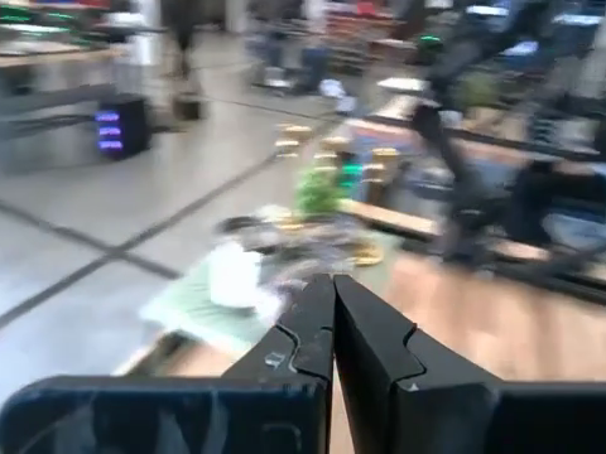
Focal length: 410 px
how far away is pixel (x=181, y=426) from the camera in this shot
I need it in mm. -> That's 36 millimeters.
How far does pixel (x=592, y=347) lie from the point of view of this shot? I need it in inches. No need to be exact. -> Around 28 inches.
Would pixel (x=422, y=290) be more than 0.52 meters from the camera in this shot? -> Yes
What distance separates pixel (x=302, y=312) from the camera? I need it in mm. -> Pixel (x=302, y=312) sits about 82 millimeters away.
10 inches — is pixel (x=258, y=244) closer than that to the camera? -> No
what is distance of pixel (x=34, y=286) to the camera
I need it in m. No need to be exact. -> Approximately 1.99 meters.
